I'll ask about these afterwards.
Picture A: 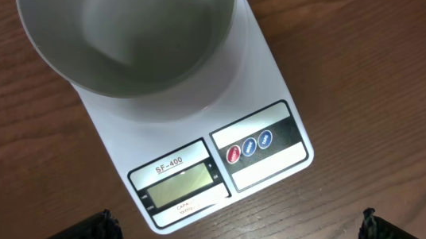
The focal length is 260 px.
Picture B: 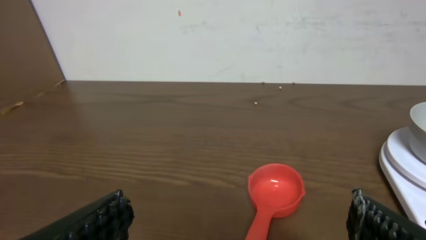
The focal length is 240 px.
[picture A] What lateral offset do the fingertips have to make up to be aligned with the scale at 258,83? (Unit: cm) 1.4cm right
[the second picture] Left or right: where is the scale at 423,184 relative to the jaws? right
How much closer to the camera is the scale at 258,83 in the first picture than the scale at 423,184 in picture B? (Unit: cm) 6.8cm
